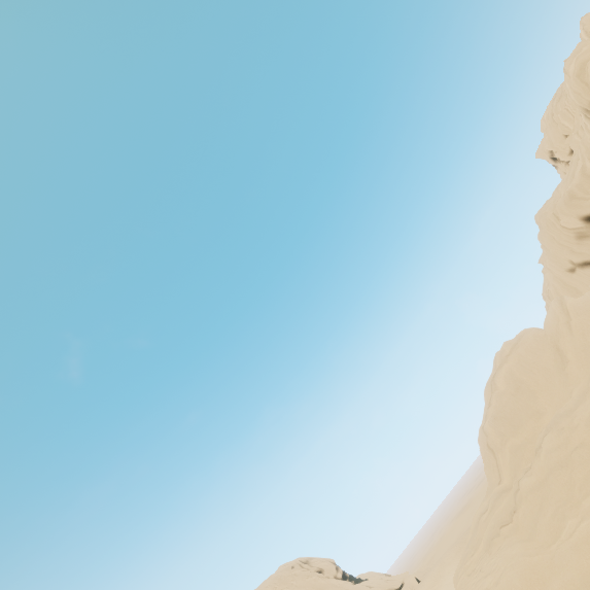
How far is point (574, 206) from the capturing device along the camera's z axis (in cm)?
2570

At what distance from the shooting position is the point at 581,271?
28.0 metres

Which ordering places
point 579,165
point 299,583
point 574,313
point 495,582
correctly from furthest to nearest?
point 299,583 → point 579,165 → point 574,313 → point 495,582

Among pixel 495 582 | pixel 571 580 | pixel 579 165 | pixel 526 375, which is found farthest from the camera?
pixel 579 165

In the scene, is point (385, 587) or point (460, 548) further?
point (385, 587)

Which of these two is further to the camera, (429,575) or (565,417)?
(429,575)

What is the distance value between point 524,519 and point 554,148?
38.1m

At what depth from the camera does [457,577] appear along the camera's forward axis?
15.6 metres

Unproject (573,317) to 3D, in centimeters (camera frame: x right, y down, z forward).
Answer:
(1340, 114, 1550)

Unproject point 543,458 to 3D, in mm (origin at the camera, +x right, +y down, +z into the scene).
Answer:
(10937, 7242, 13985)

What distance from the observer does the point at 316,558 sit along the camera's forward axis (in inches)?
2647

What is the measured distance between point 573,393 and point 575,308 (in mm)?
4014

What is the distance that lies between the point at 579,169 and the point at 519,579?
2854 cm

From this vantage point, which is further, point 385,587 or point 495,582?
point 385,587

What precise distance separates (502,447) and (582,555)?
6.21m

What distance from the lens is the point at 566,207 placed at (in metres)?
26.1

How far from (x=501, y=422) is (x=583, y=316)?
6562 millimetres

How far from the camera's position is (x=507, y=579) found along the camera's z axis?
1171cm

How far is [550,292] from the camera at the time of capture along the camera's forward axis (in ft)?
102

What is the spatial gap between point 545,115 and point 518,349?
36303 mm

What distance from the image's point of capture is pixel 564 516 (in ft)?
39.1

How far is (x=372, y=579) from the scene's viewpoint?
61.2m

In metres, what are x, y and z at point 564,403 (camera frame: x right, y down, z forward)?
(12.72, 5.13, 15.03)
